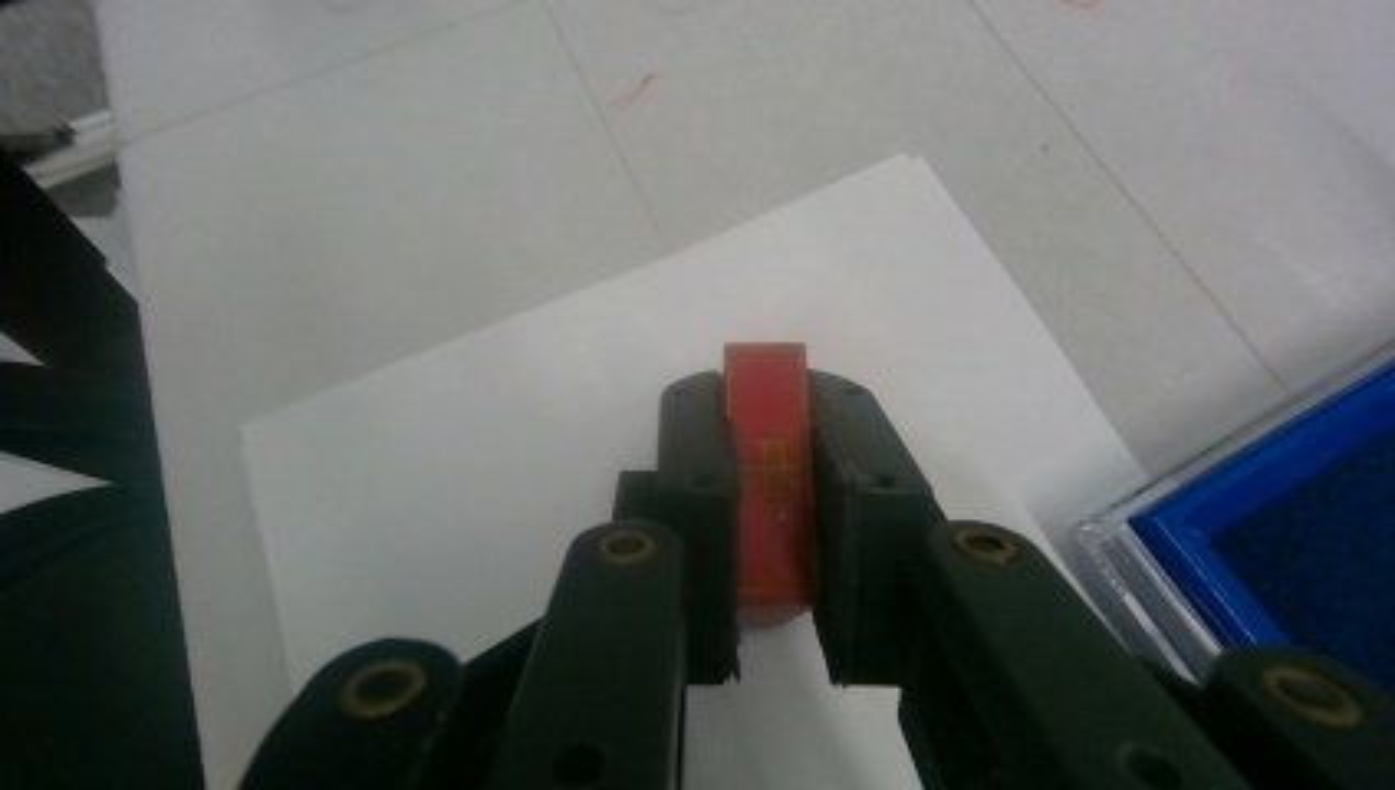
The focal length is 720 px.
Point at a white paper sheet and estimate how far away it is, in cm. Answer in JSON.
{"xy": [495, 442], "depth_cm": 13.5}
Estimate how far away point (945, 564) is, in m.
0.07
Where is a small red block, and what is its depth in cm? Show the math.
Position in the image: (771, 478)
Endpoints: (766, 342), (775, 622)
Apparent size = √((775 - 766)² + (622 - 342)²) = 280 px
Physical size ≈ 3.7 cm
Depth = focal length × physical size / apparent size = 720 × 3.7 / 280 = 9.5 cm
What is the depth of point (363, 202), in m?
0.16
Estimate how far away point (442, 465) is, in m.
0.13
